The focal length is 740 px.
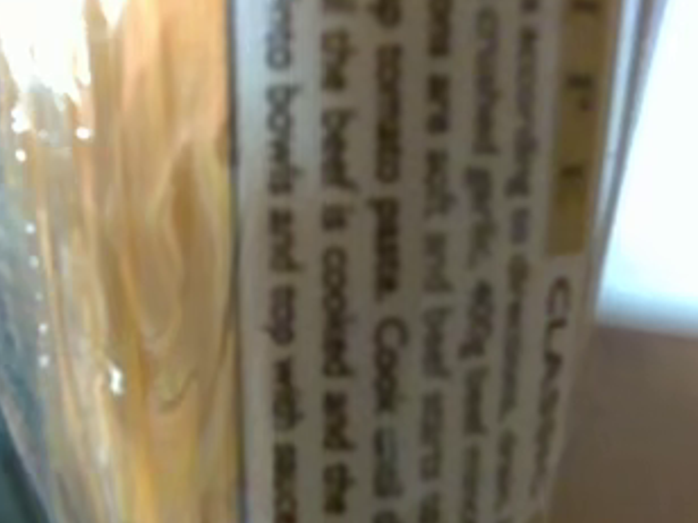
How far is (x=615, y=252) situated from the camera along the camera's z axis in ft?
1.991

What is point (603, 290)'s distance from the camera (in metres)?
0.644

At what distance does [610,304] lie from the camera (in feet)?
2.141

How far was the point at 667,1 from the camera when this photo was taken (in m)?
0.450

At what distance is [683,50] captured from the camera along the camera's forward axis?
47.3cm

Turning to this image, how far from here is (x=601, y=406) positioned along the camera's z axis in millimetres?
580

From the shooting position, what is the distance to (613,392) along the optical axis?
0.590m

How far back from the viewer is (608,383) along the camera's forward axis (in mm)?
596

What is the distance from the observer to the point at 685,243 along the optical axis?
0.596 metres
